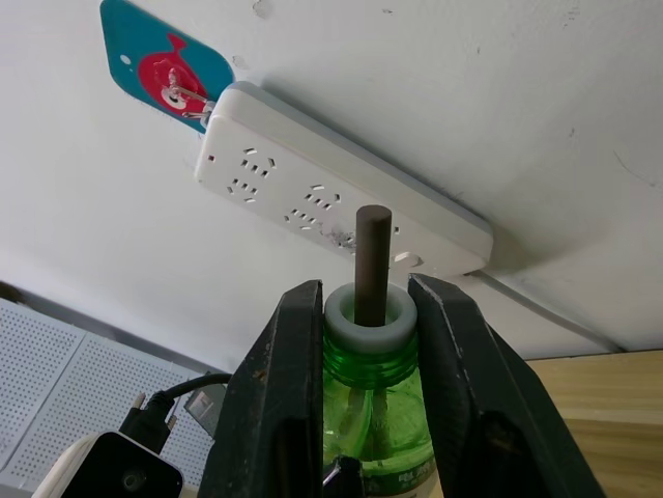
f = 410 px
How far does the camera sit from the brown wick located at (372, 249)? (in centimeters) Roughly 8.1 cm.
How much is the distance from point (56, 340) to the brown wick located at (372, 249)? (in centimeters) Roughly 119.9 cm.
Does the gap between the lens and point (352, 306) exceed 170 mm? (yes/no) No.
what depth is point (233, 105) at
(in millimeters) Roughly 184 mm.
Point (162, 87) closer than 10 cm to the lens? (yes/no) No.
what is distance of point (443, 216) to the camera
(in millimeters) Roughly 214 mm.
